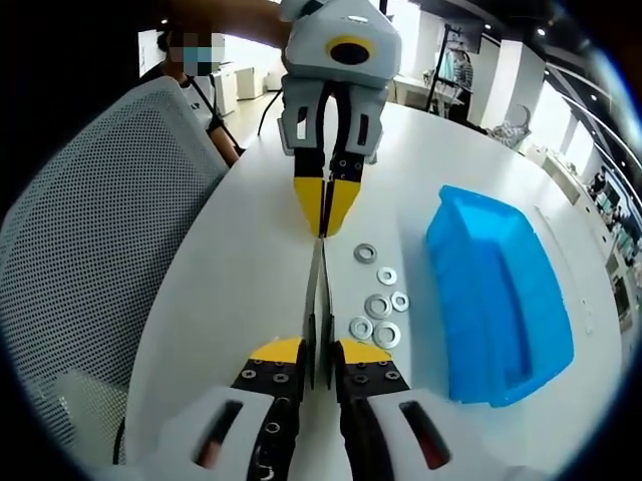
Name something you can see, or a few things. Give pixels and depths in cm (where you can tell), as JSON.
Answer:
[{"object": "grey mesh chair", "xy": [100, 250]}, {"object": "blue container", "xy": [497, 290], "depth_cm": 14.7}]

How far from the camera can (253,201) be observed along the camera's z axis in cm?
20.0

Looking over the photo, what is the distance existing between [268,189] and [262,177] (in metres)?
0.026

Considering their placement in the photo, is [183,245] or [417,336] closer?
[417,336]

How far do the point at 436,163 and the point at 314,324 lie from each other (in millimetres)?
311

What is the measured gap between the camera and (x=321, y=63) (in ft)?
0.331

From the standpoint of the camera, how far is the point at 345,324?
0.131 meters

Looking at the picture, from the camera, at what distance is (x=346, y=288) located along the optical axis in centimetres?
14.8

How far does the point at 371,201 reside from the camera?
0.690 feet

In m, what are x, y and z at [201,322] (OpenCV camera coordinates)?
(-0.083, 0.053, 0.122)

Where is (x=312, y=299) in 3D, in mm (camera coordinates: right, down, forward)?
(-7, 37, 141)

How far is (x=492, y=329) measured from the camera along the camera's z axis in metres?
0.080

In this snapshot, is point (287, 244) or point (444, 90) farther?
point (444, 90)

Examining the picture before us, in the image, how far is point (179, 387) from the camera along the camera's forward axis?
0.090m

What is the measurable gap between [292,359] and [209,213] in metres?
0.164

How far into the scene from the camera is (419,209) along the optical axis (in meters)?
0.210

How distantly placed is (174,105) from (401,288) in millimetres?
294

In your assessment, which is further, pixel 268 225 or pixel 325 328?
pixel 268 225
